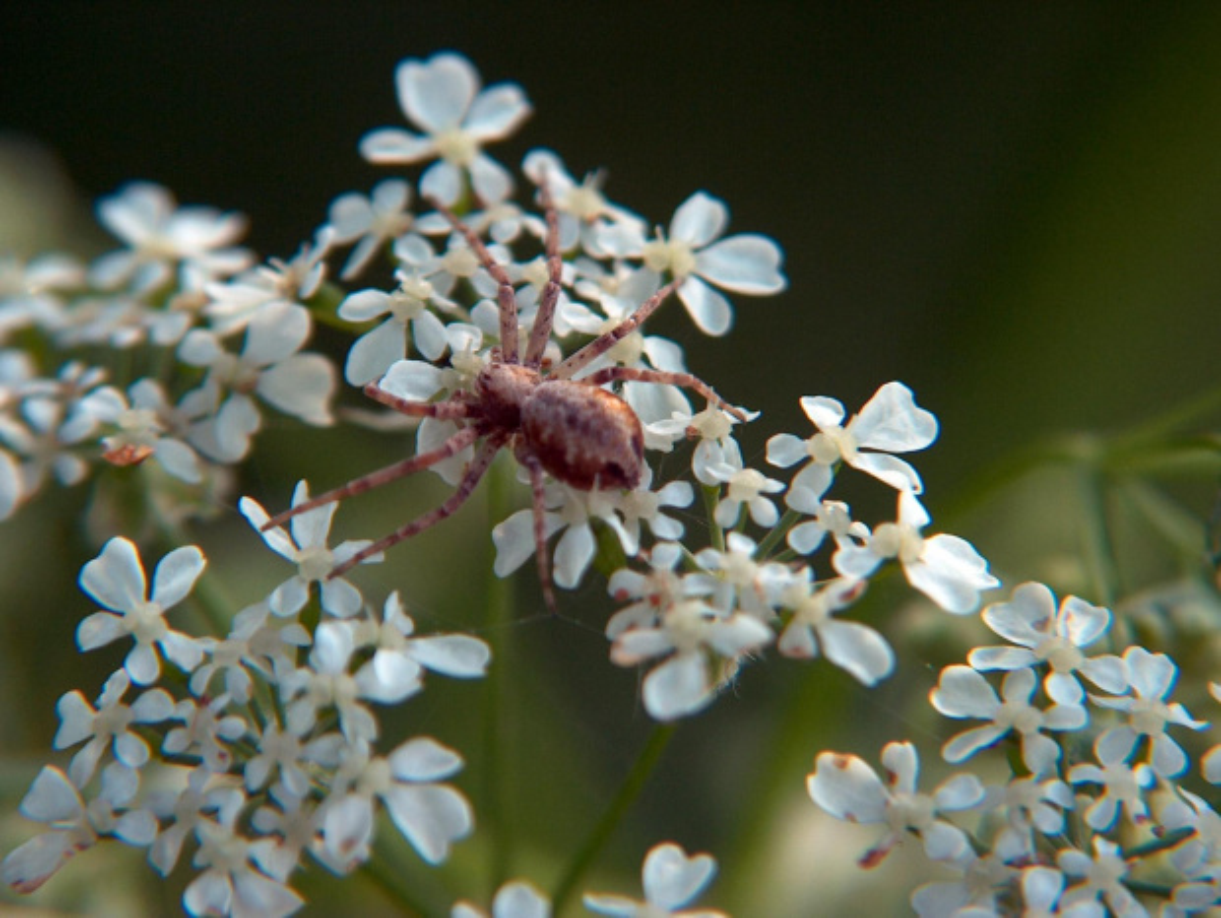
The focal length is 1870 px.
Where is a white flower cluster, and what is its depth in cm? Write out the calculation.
Position in the image: (763, 588)
Edge pixels: (609, 635), (920, 485)
Apparent size = √((920 − 609)² + (635 − 485)²) = 345 px
True size ≈ 1.0 cm
Distance from the camera = focal length × true size ÷ apparent size = 1870 × 1.0 ÷ 345 = 5.4 cm
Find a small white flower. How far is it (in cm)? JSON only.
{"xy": [704, 259], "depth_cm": 6.5}
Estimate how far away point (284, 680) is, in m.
0.055
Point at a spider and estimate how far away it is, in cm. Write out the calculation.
Position in the image: (526, 410)
Edge pixels: (329, 576), (680, 280)
Apparent size = √((680 − 329)² + (576 − 280)²) = 459 px
True size ≈ 1.5 cm
Distance from the camera = focal length × true size ÷ apparent size = 1870 × 1.5 ÷ 459 = 6.1 cm
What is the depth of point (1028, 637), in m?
0.056
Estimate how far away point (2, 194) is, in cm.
8.5
